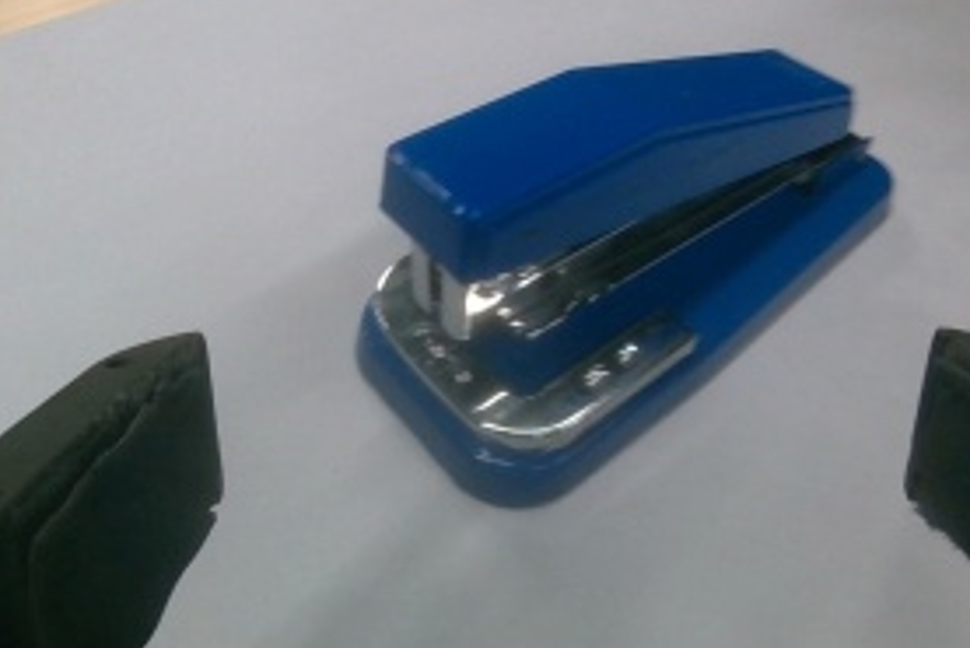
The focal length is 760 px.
Q: Where along the depth axis is the blue stapler @ (625, 204), counting from the camera?
A: As far as I can tell, the blue stapler @ (625, 204) is 0.128 m from the camera.
Q: What length does the blue stapler @ (625, 204) have?
A: End to end, the blue stapler @ (625, 204) spans about 0.113 m.
